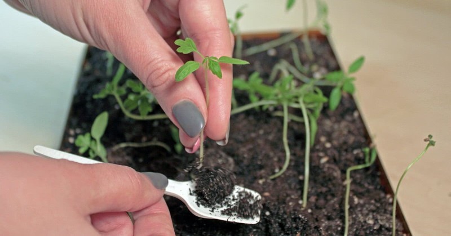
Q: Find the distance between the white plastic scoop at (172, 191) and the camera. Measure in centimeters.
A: About 27.6 cm
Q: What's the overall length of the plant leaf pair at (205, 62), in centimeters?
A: About 2.8 cm
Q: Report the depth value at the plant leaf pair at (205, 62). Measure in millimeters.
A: About 268 mm
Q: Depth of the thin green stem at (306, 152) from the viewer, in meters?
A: About 0.315 m
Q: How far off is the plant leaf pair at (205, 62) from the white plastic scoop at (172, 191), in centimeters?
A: About 5.5 cm
